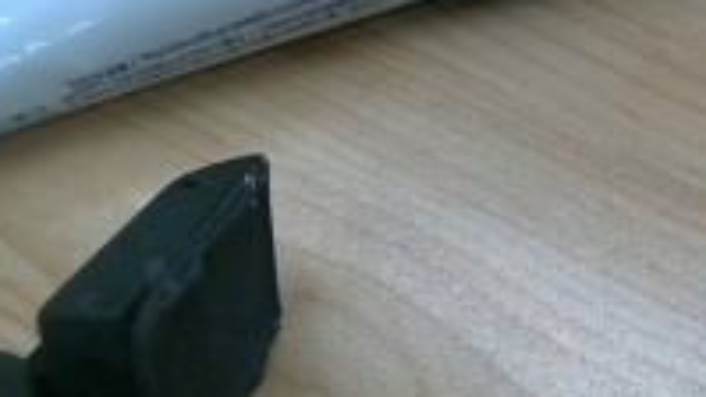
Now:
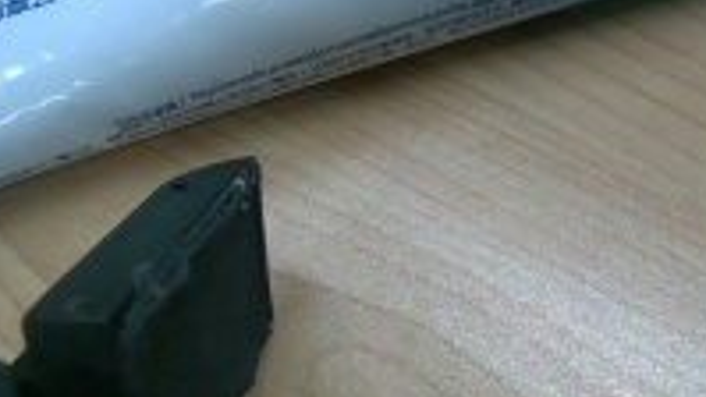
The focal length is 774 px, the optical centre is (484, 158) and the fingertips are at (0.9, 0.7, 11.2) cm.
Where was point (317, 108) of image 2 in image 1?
[268, 72]
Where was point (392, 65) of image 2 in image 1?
[339, 30]
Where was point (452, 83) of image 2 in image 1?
[398, 47]
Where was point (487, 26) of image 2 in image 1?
out of view
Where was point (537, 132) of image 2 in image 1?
[481, 93]
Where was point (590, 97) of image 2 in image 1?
[533, 59]
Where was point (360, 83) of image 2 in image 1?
[308, 47]
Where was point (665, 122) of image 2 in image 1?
[604, 80]
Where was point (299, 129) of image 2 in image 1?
[251, 93]
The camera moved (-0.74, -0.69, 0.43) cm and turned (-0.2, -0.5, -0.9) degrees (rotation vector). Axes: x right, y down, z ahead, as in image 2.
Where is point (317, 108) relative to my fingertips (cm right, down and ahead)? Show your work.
Same point in image 1: (268, 72)
Lens distortion: small
Without the rotation = (268, 72) rotated by (0.2, 0.5, 0.9) degrees = (277, 66)
Disparity in y = 66 - 108 = -42 px
Pixels from centre = 66 - 158 = -92 px
Depth = (focal length × move down - pixels from centre × move ahead) / disparity = (774 × (-0.69) - (-92) × 0.43) / (-42) = (-534.06 - (-39.56)) / (-42) = -494.5 / (-42) = 11.8 cm
Right of the camera = (x - centre x) × depth / focal length = (317 - 484) × 11.8 / 774 = -2.5 cm
Down from the camera = (y - centre y) × depth / focal length = (108 - 158) × 11.8 / 774 = -0.8 cm
Offset = (right, down, depth) - fingertips = (-2.5, -0.8, 11.8) - (0.9, 0.7, 11.2) = (-3.4, -1.5, 0.6) cm
Between the fingers? maybe
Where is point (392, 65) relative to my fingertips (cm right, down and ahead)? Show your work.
Same point in image 1: (339, 30)
Lens distortion: small
Without the rotation = (339, 30) rotated by (0.2, 0.5, 0.9) degrees = (348, 25)
Disparity in x = 348 - 392 = -44 px
Pixels from centre = 348 - 484 = -136 px
Depth = (focal length × move right - pixels from centre × move ahead) / disparity = (774 × (-0.74) - (-136) × 0.43) / (-44) = (-572.76 - (-58.48)) / (-44) = -514.28 / (-44) = 11.7 cm
Right of the camera = (x - centre x) × depth / focal length = (392 - 484) × 11.7 / 774 = -1.4 cm
Down from the camera = (y - centre y) × depth / focal length = (65 - 158) × 11.7 / 774 = -1.4 cm
Offset = (right, down, depth) - fingertips = (-1.4, -1.4, 11.7) - (0.9, 0.7, 11.2) = (-2.3, -2.1, 0.5) cm
Between the fingers? no
